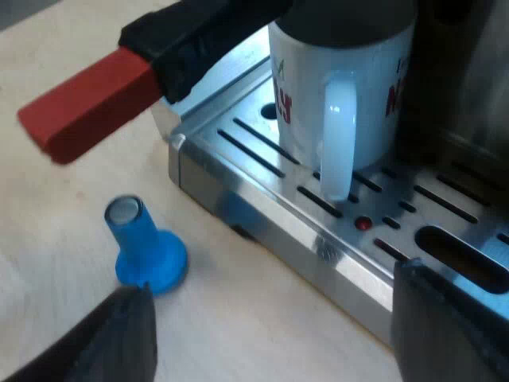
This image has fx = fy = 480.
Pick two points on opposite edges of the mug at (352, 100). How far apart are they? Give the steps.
Real span ≈ 7.4 cm
Edge pixels: (275, 100), (399, 100)
Span in pixels = 399 − 275 = 124 px
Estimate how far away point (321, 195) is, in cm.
30.9
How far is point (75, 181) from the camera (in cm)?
41.4
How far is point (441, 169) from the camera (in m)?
0.310
